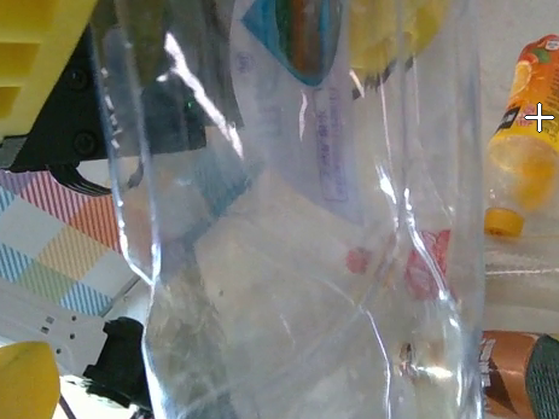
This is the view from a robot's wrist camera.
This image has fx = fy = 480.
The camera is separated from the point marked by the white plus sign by 40.8 cm.
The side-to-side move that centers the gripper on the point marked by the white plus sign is 21.6 cm to the right.
